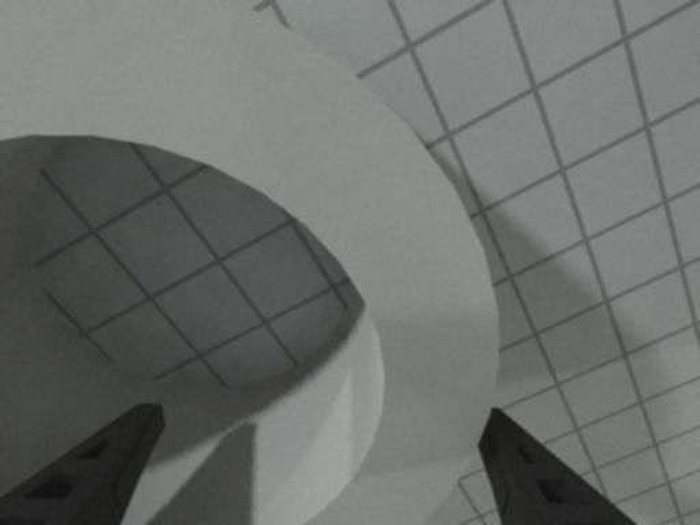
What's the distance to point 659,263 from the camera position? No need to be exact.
12 centimetres
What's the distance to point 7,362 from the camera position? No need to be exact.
10 centimetres
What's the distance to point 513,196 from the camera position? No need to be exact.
11 centimetres
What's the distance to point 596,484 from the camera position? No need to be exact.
15 centimetres
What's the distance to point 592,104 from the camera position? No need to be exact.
10 centimetres
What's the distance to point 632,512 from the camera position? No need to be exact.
16 centimetres
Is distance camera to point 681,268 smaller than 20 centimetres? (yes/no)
yes
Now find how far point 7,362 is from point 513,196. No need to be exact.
12 centimetres
